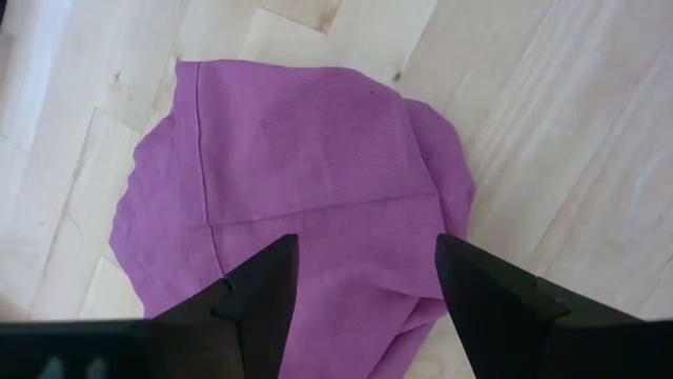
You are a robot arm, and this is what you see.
Find the real distance, not the image one, between the point at (85,144) and the point at (419,159). Report lengths in millimeters. Roughly is fine. Number only.
237
Find the real distance, not the image one, between the point at (561,128) and the point at (354,247). Report lengths in millimeters. Roughly is fine. Number only.
108
Find the real distance, not the image one, between the point at (213,107) and the point at (519,132). Report lengths in millimeters. Roughly is fine. Number only.
146
